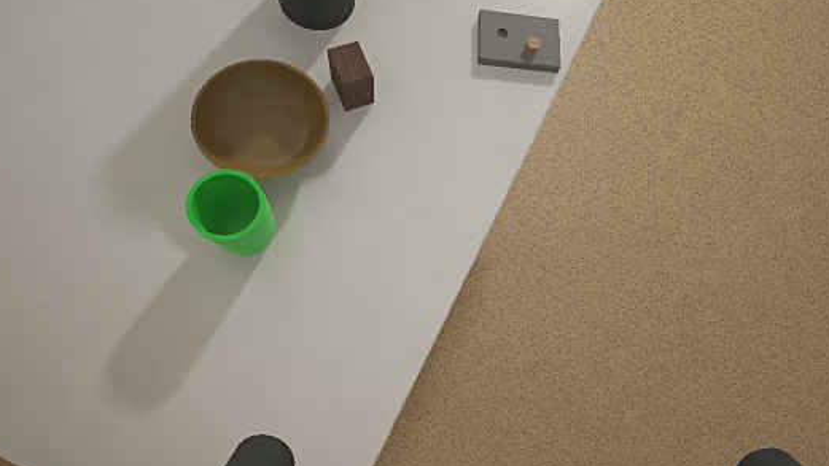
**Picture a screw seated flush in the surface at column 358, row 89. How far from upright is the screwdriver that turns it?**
89°

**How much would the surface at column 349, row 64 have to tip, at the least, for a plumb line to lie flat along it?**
90°

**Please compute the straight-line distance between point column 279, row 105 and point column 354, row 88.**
3 inches

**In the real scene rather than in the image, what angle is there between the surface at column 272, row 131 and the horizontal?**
0°

